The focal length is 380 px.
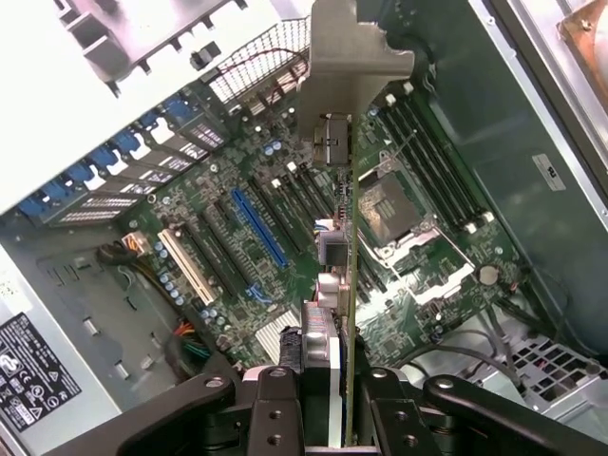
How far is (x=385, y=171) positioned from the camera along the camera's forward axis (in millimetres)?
369

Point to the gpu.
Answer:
(335,238)

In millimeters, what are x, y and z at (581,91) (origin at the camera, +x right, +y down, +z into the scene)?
(298, -151, 396)

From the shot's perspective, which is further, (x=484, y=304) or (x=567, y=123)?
(x=484, y=304)

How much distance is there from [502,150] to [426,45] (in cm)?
10.7

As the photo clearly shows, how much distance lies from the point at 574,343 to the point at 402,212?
0.724 ft

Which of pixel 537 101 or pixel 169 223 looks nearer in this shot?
pixel 537 101

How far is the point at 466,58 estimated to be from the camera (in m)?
0.26

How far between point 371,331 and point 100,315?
249mm

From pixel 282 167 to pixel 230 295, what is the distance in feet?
0.45

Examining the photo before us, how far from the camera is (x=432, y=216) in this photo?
0.37 metres

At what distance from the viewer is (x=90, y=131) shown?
0.22 meters

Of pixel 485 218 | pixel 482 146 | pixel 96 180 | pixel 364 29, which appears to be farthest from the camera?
pixel 485 218

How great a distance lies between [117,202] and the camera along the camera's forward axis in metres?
0.34

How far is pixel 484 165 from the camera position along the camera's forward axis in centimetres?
34.2

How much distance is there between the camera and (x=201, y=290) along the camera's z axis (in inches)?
14.50

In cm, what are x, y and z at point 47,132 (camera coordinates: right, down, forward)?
(-26.6, -10.4, 38.6)

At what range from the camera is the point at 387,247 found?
37.3 cm
